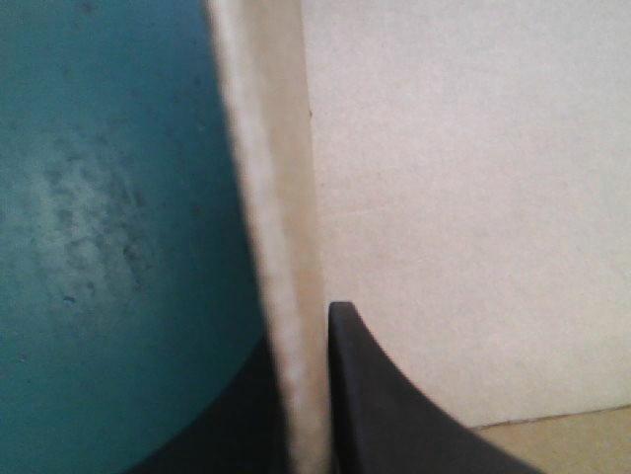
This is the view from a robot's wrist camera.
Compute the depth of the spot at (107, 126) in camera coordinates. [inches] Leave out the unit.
6.3
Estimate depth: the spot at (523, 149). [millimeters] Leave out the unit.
180
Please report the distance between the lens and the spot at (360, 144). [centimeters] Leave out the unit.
17.3
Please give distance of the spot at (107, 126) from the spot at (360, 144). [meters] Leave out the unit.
0.085
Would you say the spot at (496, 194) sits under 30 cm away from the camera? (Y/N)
Y.
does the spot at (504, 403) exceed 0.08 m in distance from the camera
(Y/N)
Y.
